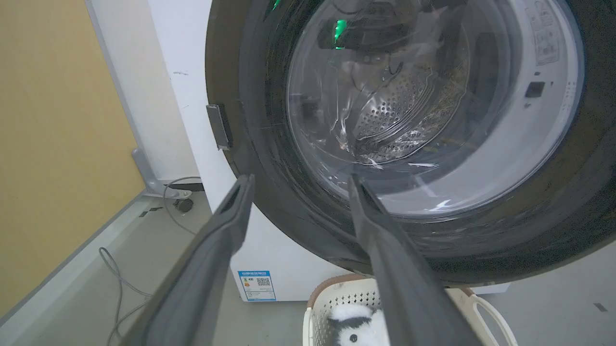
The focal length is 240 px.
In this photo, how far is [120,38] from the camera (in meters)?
0.777

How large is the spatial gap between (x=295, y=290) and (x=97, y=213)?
730 millimetres

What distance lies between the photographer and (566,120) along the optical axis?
31.4 centimetres

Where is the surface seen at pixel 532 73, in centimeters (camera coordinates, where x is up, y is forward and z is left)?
(12.8, 30.6, -30.9)

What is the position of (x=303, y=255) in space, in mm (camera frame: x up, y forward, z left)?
(-176, 464, 5)

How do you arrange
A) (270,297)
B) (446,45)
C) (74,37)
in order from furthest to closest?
(74,37)
(270,297)
(446,45)

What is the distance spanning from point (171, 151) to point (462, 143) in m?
1.016

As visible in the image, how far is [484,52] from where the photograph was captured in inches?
11.98

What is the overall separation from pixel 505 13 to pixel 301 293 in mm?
598

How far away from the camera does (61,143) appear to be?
65.5 centimetres

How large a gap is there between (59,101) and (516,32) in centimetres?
104.3

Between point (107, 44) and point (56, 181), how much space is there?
48.6 cm

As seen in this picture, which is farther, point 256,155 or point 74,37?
point 74,37

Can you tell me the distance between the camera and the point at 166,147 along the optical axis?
0.972 m

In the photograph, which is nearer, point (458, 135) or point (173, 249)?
point (458, 135)

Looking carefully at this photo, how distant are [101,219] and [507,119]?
1118mm

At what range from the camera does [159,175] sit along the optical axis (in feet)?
3.385

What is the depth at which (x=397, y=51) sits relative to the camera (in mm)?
329

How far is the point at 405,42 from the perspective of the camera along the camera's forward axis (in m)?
0.322

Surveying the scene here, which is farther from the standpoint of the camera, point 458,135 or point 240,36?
point 458,135

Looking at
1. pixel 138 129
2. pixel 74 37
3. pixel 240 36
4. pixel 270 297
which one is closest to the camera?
pixel 240 36

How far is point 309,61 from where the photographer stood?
322 mm

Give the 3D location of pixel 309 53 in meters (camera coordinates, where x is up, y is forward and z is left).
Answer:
(0.152, 0.315, -0.005)
